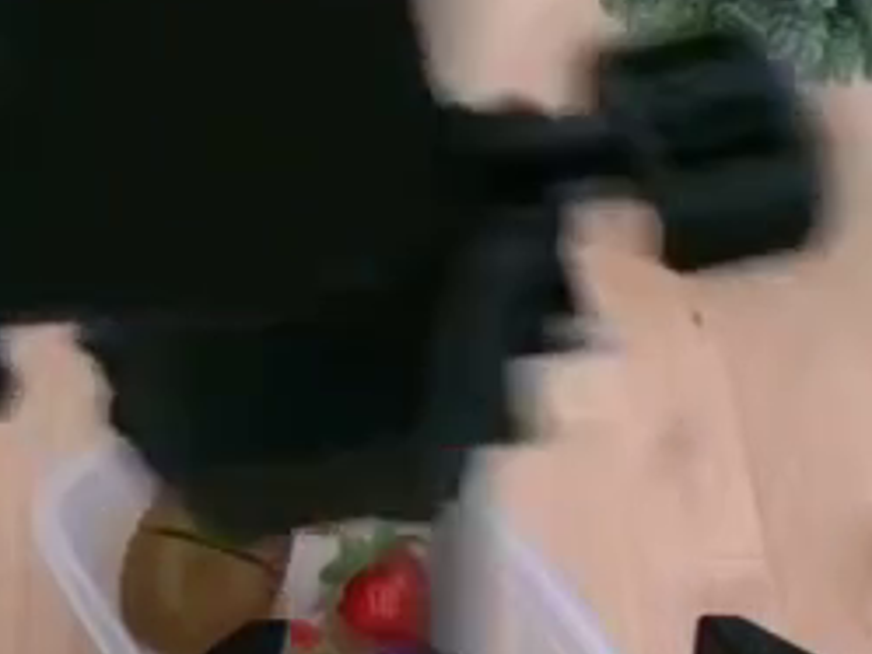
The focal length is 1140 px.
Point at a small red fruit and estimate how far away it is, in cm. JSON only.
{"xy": [386, 592], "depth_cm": 35.9}
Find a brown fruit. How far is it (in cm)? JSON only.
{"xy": [201, 582], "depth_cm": 33.3}
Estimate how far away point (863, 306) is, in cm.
47.5
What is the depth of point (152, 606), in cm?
33.5
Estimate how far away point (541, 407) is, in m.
0.432
